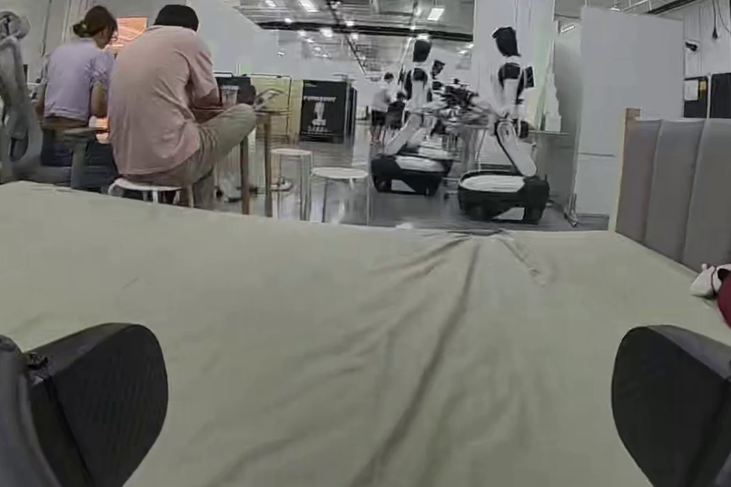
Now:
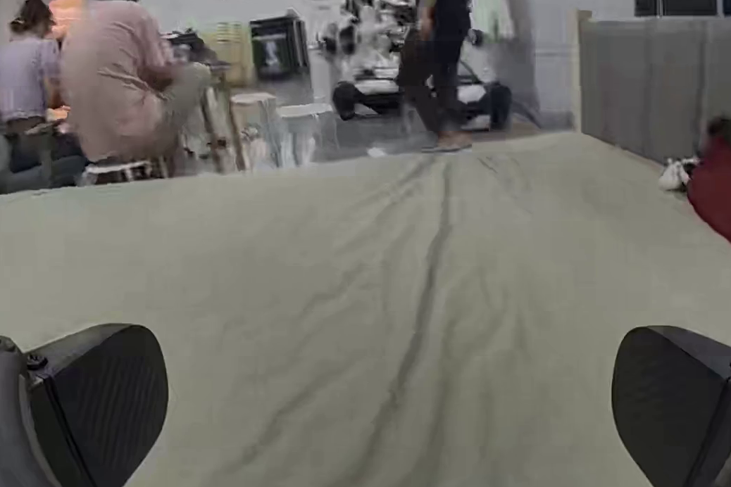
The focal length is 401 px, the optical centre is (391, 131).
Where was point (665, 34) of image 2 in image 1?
[711, 136]
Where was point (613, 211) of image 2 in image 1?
[640, 312]
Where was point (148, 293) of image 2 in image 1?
[155, 311]
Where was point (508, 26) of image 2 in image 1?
[555, 122]
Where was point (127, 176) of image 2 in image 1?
[154, 197]
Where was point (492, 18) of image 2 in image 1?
[540, 112]
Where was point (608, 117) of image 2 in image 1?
[645, 218]
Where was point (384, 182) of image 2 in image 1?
[408, 253]
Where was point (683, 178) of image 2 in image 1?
[715, 284]
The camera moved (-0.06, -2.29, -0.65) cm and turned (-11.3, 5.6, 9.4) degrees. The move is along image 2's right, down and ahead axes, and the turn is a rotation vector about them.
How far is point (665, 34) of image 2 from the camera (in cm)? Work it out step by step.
In image 1: (711, 136)
Lens distortion: too large to triangulate
Depth ≈ 74.6 cm
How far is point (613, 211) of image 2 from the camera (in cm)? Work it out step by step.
In image 1: (640, 312)
Lens distortion: too large to triangulate
Depth ≈ 65.1 cm
